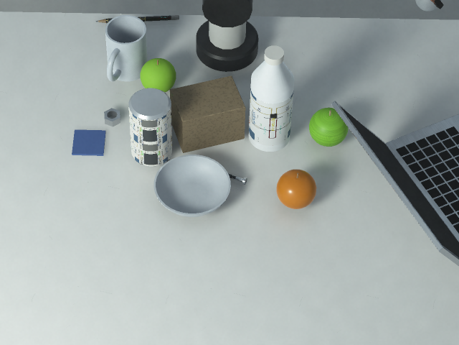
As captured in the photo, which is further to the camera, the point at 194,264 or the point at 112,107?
the point at 112,107

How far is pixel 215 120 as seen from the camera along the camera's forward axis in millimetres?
2219

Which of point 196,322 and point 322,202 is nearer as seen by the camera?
point 196,322

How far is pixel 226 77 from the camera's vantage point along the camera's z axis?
7.406 ft

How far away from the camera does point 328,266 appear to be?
2.123 m

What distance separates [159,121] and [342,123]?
0.986 ft

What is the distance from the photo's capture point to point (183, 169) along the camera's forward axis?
7.287 feet

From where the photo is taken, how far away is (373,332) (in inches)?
80.71

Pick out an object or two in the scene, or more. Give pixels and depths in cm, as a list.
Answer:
- nut (112,113): 230.0 cm
- can (150,126): 215.8 cm

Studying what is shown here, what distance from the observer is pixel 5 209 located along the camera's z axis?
2.180 m

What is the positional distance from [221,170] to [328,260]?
0.741 ft

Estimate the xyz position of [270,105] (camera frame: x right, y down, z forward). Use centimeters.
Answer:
(6.4, -10.5, 217.5)

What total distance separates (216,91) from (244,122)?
68 millimetres

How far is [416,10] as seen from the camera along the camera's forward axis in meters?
3.388

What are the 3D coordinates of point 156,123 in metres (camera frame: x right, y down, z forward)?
(-0.112, -0.076, 2.155)

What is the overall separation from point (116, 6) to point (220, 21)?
3.715ft

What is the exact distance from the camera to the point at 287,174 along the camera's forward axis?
2166mm
